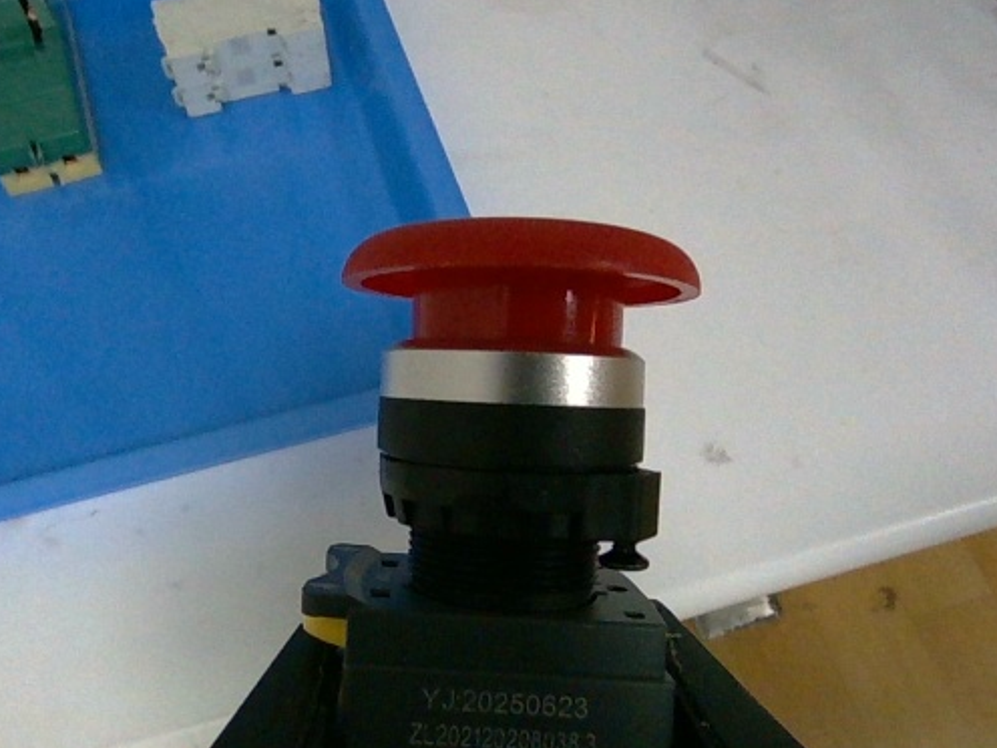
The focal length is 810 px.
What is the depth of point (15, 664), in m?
0.285
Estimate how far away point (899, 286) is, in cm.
35.4
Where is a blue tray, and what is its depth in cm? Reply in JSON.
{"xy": [139, 324], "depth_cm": 34.1}
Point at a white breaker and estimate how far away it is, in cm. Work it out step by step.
Pixel: (242, 35)
Edges: (163, 43), (320, 12)
Apparent size = √((320 − 163)² + (43 − 12)²) = 160 px
Actual size ≈ 7.4 cm
Distance = focal length × actual size ÷ apparent size = 810 × 7.4 ÷ 160 = 37.5 cm
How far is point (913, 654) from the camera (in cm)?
92.1
